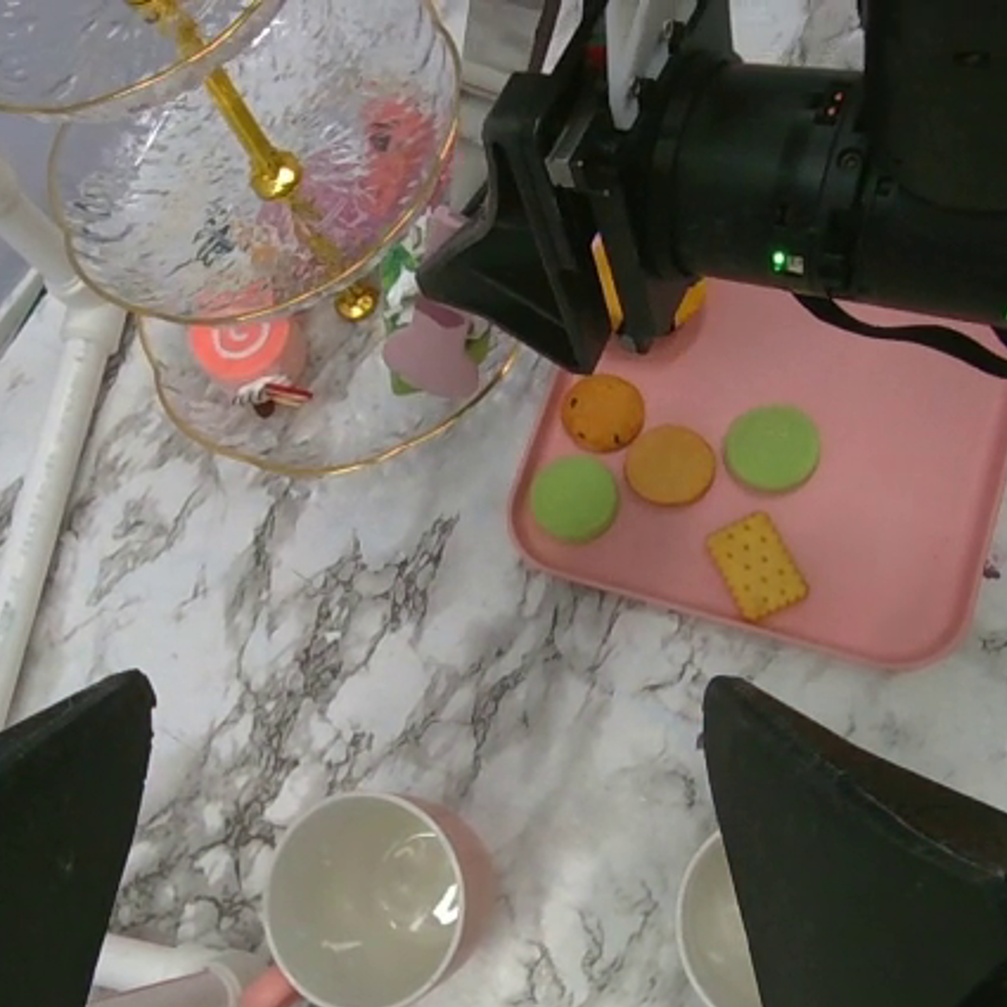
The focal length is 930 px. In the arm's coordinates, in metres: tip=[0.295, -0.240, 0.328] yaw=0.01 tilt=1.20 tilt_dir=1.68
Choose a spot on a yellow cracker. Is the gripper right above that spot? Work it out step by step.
Yellow cracker: pixel (752, 557)
Spot straight below the gripper: (608, 817)
Gap right in the picture: about 0.075 m
Gap up in the picture: about 0.117 m
Picture right, in the arm's axes = (cos(yaw), sin(yaw)) = (cos(0.01), sin(0.01)) = (1.000, 0.010)
Picture up, in the arm's axes = (-sin(yaw), cos(yaw)) = (-0.010, 1.000)
Move = gap right * picture right + gap up * picture up = 0.075 * (1.000, 0.010) + 0.117 * (-0.010, 1.000) = (0.074, 0.118) m
New position = tip + move = (0.295, -0.240) + (0.074, 0.118) = (0.369, -0.122) m
Distance to move = sqrt(0.074^2 + 0.118^2) = 0.139 m
Lined up (within 0.02 m)? 0.139 >= 0.02, so no
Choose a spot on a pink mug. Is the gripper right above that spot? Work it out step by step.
Pink mug: pixel (382, 882)
Spot straight below the gripper: (608, 817)
Gap right in the picture: about -0.106 m
Gap up in the picture: about -0.029 m
Picture right, in the arm's axes = (cos(yaw), sin(yaw)) = (cos(0.01), sin(0.01)) = (1.000, 0.010)
Picture up, in the arm's axes = (-sin(yaw), cos(yaw)) = (-0.010, 1.000)
Move = gap right * picture right + gap up * picture up = -0.106 * (1.000, 0.010) + (-0.029) * (-0.010, 1.000) = (-0.106, -0.030) m
New position = tip + move = (0.295, -0.240) + (-0.106, -0.030) = (0.189, -0.270) m
Distance to move = sqrt((-0.106)^2 + (-0.030)^2) = 0.110 m
Lined up (within 0.02 m)? 0.110 >= 0.02, so no
